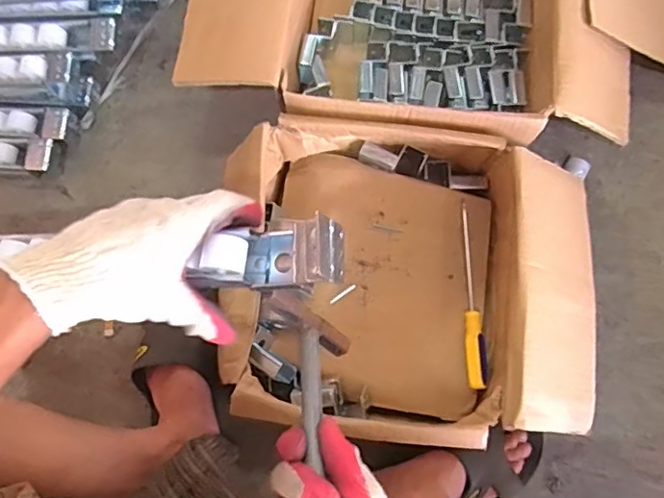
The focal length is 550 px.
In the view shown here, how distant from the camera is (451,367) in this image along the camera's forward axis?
2.051 feet

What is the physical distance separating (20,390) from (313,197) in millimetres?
438

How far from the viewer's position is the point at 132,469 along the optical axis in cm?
53.4

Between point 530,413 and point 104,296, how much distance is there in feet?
1.357

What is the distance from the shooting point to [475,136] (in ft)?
2.125

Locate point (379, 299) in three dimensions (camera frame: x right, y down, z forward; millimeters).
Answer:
(57, 60, 658)

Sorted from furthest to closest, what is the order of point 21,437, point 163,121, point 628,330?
point 163,121 > point 628,330 > point 21,437

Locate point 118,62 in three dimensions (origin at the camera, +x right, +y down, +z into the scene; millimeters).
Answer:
(-313, -273, 810)

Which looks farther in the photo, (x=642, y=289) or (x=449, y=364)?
(x=642, y=289)

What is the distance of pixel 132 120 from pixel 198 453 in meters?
0.501

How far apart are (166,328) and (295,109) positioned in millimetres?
304

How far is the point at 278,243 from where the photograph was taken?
45.0 cm

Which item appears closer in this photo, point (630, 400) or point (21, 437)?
point (21, 437)

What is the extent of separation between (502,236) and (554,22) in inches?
10.92

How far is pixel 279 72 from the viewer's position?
0.653 meters

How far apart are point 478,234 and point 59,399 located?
0.559 m

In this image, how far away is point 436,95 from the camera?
744 mm

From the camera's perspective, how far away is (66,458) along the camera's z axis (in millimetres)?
493

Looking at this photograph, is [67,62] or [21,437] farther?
[67,62]

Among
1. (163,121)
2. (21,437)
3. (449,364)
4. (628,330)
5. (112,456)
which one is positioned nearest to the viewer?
(21,437)

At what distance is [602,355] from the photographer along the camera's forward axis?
69.9 centimetres

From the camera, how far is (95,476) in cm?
51.3

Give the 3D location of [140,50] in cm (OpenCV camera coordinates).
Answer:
(-28.4, -29.4, 81.8)
